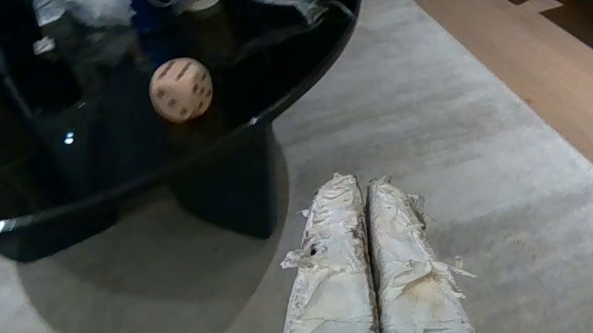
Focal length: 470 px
(1) open gripper how much for the beige die, in cm?
Solution: 6.8 cm
(2) Give me the depth of the beige die. [cm]
Solution: 48.9 cm
